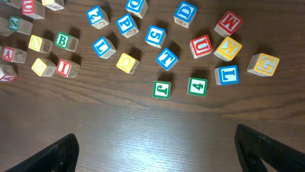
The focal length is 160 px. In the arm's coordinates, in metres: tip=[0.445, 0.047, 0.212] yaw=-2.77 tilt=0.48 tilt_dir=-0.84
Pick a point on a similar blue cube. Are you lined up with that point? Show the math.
Similar blue cube: pixel (226, 75)
Going straight down, the gripper lands at: (171, 104)
Gap right in the image ≈ 0.096 m
Gap up in the image ≈ 0.055 m
Image right, in the arm's axes = (cos(yaw), sin(yaw)) = (cos(-2.77), sin(-2.77)) = (-0.932, -0.363)
Image up, in the arm's axes = (-sin(yaw), cos(yaw)) = (0.363, -0.932)
Move = gap right × image right + gap up × image up = 0.096 × (-0.932, -0.363) + 0.055 × (0.363, -0.932) = (-0.070, -0.086) m
New position = tip + move = (0.445, 0.047) + (-0.070, -0.086) = (0.375, -0.039) m
Length of the move = √((-0.070)² + (-0.086)²) = 0.111 m
Lined up (within 0.02 m)? 0.111 ≥ 0.02, so no
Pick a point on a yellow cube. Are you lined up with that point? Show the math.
Yellow cube: pixel (127, 62)
Going straight down, the gripper lands at: (171, 104)
Gap right in the image ≈ -0.080 m
Gap up in the image ≈ 0.083 m
Image right, in the arm's axes = (cos(yaw), sin(yaw)) = (cos(-2.77), sin(-2.77)) = (-0.932, -0.363)
Image up, in the arm's axes = (-sin(yaw), cos(yaw)) = (0.363, -0.932)
Move = gap right × image right + gap up × image up = -0.080 × (-0.932, -0.363) + 0.083 × (0.363, -0.932) = (0.105, -0.048) m
New position = tip + move = (0.445, 0.047) + (0.105, -0.048) = (0.550, -0.001) m
Length of the move = √(0.105² + (-0.048)²) = 0.115 m
Lined up (within 0.02 m)? 0.115 ≥ 0.02, so no
